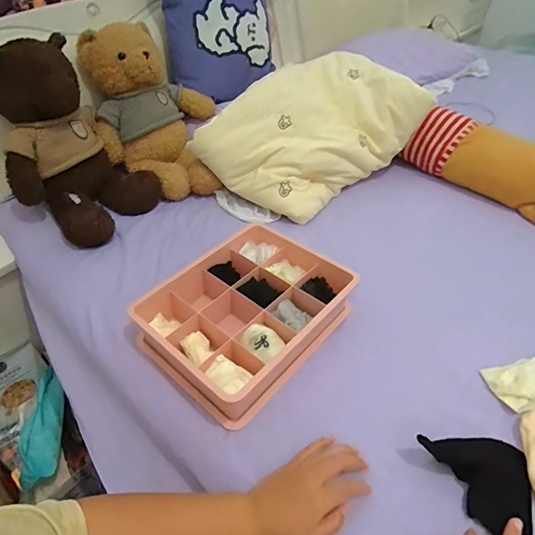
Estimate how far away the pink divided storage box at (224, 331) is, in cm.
60.8
